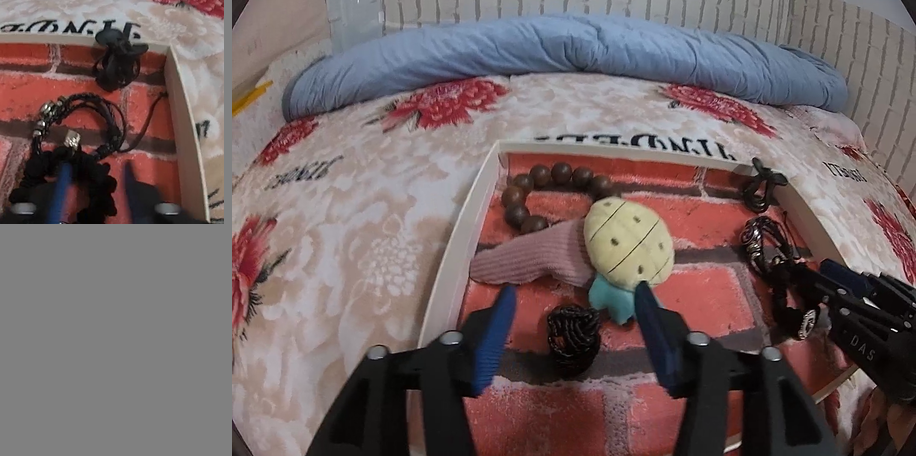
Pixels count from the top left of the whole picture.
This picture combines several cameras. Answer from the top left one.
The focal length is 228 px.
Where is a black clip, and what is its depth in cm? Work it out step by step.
Position in the image: (117, 66)
Edges: (104, 89), (124, 34)
Size in pixels = sqrt((124 - 104)**2 + (89 - 34)**2) = 59 px
Physical size ~ 5.3 cm
Depth = focal length * physical size / size in pixels = 228 * 5.3 / 59 = 20.5 cm
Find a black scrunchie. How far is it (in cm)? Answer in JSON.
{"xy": [93, 182], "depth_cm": 12.9}
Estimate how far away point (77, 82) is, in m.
0.217
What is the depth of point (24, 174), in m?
0.134
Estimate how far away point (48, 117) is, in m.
0.165
